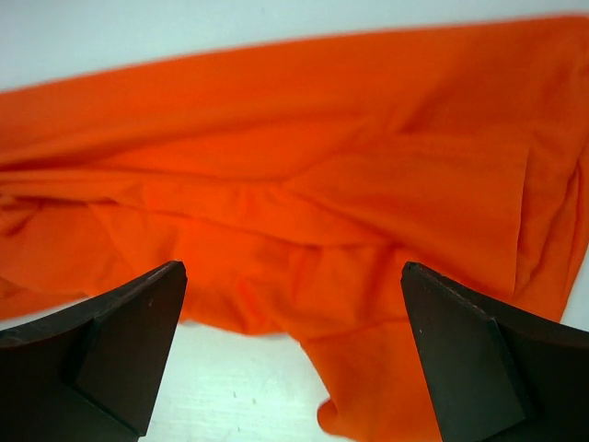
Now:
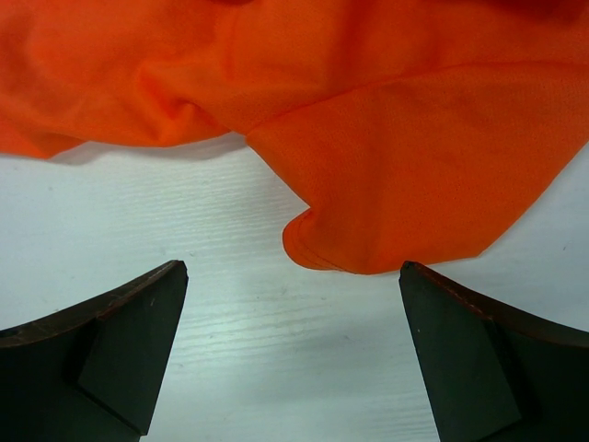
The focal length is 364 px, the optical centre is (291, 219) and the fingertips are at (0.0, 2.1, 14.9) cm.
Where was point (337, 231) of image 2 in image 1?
[353, 417]
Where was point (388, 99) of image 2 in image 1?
[393, 333]
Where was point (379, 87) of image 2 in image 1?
[388, 325]
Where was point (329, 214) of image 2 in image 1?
[348, 406]
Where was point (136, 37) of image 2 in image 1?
[240, 260]
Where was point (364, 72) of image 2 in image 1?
[379, 312]
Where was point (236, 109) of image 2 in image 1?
[297, 325]
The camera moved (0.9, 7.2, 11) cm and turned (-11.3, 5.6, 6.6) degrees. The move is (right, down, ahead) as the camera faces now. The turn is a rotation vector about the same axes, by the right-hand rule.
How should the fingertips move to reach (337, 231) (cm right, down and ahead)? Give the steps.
In image 1: (353, 417)
Lens distortion: small
With the camera's turn undone = (353, 417) rotated by (11.3, -5.6, -6.6) degrees = (330, 325)
Disparity in y = 325 − 231 = 94 px
Pixels from centre = 325 − 219 = 106 px
Depth = (focal length × move down − pixels from centre × move ahead) / disparity = (364 × 7.2 − 106 × 11) / 94 = (2620.8 − 1166) / 94 = 1454.8 / 94 = 15.5 cm
Right of the camera = (x − centre x) × depth / focal length = (337 − 291) × 15.5 / 364 = 2.0 cm
Down from the camera = (y − centre y) × depth / focal length = (231 − 219) × 15.5 / 364 = 0.5 cm
Offset = (right, down, depth) − fingertips = (2.0, 0.5, 15.5) − (0.0, 2.1, 14.9) = (2.0, -1.6, 0.6) cm
Is that point where the fingertips would close? no
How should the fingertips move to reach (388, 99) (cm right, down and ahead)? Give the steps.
In image 1: (393, 333)
Lens distortion: small
With the camera's turn undone = (393, 333) rotated by (11.3, -5.6, -6.6) degrees = (360, 247)
Disparity in y = 247 − 99 = 148 px
Pixels from centre = 247 − 219 = 28 px
Depth = (focal length × move down − pixels from centre × move ahead) / disparity = (364 × 7.2 − 28 × 11) / 148 = (2620.8 − 308) / 148 = 2312.8 / 148 = 15.6 cm
Right of the camera = (x − centre x) × depth / focal length = (388 − 291) × 15.6 / 364 = 4.2 cm
Down from the camera = (y − centre y) × depth / focal length = (99 − 219) × 15.6 / 364 = -5.1 cm
Offset = (right, down, depth) − fingertips = (4.2, -5.1, 15.6) − (0.0, 2.1, 14.9) = (4.2, -7.2, 0.7) cm
Is that point where the fingertips would close? no
